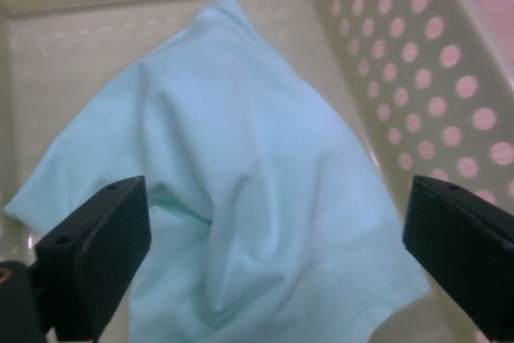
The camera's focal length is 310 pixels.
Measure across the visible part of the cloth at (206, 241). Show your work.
True size ≈ 13.5 cm
Edge pixels: (130, 310), (342, 120)
Apparent size = √((342 - 130)² + (310 - 120)²) = 285 px
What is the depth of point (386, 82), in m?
0.17
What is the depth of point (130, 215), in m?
0.08
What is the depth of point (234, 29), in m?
0.17
